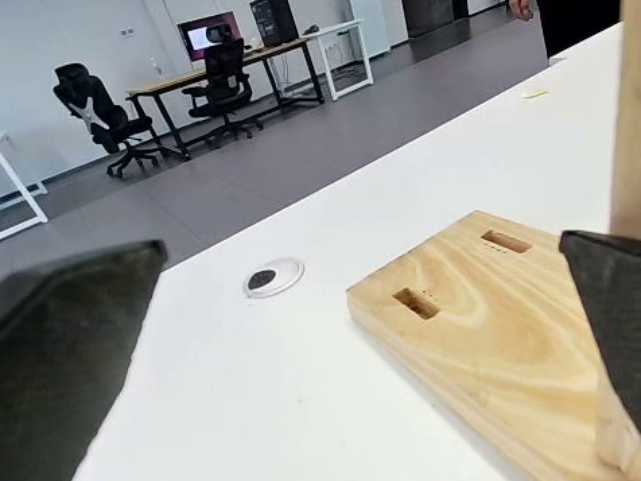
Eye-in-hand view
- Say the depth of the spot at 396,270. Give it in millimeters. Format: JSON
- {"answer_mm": 316}
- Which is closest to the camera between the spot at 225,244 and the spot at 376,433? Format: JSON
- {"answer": "spot at 376,433"}
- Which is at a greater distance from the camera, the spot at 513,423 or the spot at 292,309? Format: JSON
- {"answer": "spot at 292,309"}
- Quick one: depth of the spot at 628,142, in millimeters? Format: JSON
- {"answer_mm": 88}
